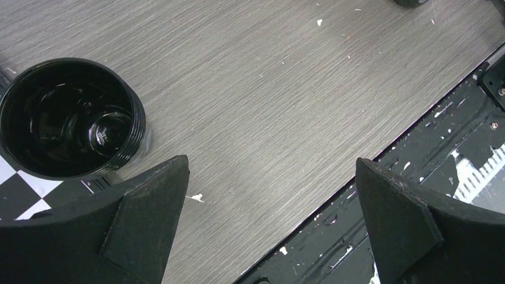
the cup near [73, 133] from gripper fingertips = 21.6 centimeters
